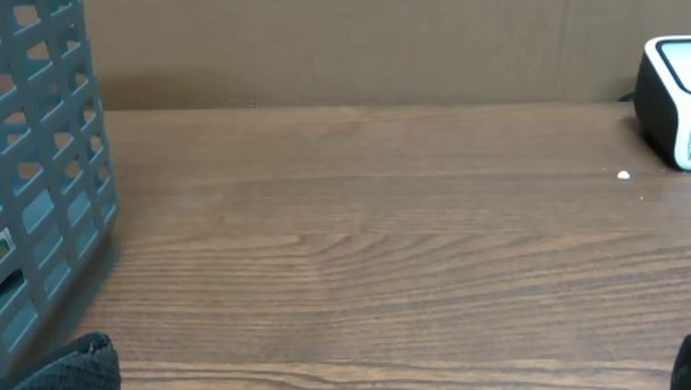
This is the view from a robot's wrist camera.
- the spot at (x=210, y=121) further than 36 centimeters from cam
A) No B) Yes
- B
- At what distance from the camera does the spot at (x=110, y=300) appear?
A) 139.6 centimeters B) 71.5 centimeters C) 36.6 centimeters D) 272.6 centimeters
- C
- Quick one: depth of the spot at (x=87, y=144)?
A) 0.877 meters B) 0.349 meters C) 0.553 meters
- B
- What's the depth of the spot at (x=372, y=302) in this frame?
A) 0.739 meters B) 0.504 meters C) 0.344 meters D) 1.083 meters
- C
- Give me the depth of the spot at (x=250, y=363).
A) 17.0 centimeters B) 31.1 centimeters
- B
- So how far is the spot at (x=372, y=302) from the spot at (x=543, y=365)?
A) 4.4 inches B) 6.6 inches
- A
